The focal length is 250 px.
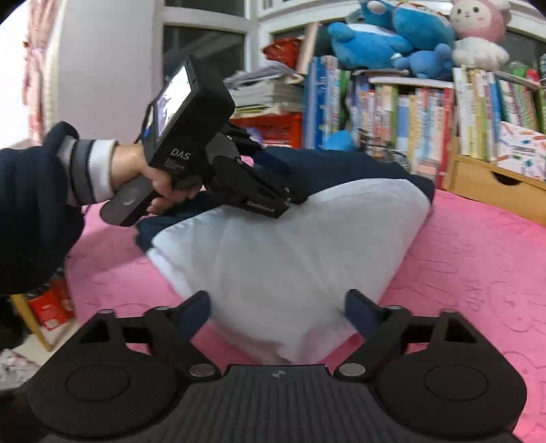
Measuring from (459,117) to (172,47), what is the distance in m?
0.827

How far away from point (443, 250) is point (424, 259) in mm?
38

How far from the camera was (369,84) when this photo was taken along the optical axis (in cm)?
48.9

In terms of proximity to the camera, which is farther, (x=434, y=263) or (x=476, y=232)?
(x=476, y=232)

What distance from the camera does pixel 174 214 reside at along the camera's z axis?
253mm

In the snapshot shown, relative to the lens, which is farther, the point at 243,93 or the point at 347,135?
the point at 243,93

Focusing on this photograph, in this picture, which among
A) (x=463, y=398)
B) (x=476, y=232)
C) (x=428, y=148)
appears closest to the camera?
(x=463, y=398)

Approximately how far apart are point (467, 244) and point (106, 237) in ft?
1.523

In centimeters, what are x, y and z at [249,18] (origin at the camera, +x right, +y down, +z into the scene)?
(-11.0, -84.2, 72.7)

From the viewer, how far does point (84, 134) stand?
0.502 metres

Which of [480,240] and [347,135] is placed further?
[347,135]

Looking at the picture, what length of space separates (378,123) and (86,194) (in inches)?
22.31

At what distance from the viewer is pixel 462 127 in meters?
0.412

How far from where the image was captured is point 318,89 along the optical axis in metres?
0.537

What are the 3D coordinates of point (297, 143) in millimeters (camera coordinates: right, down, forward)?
(50, -228, 615)

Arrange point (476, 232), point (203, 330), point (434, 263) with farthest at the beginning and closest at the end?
1. point (476, 232)
2. point (434, 263)
3. point (203, 330)

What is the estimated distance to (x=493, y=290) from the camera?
17.6cm

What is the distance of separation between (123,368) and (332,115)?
0.614 meters

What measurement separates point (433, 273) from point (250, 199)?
0.601ft

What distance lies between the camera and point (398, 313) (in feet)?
0.279

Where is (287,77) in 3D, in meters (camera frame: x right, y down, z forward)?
(0.024, -0.403, 0.567)

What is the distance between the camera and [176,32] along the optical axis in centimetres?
58.4

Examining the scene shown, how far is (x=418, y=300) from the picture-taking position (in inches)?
7.09
